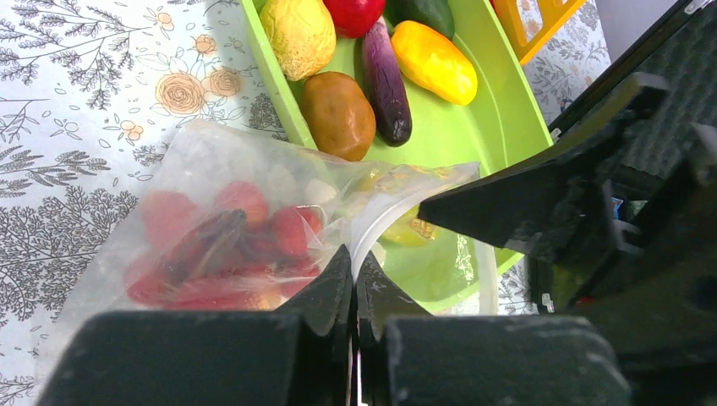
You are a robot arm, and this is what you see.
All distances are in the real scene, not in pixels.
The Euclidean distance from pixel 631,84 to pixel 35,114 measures 372 millimetres.
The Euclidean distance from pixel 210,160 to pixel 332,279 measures 236 millimetres.
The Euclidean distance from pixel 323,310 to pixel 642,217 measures 143 millimetres.
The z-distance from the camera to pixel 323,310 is 81 millimetres.
